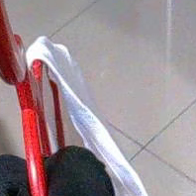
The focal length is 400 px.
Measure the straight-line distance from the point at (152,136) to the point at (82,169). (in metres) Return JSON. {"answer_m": 1.003}
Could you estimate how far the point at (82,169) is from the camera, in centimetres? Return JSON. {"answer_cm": 7.8}
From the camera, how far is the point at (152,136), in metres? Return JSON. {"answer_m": 1.067}
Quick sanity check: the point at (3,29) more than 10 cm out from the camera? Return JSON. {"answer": false}
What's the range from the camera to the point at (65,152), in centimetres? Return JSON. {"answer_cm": 8.6}
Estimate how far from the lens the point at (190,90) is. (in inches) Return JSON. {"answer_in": 45.3}
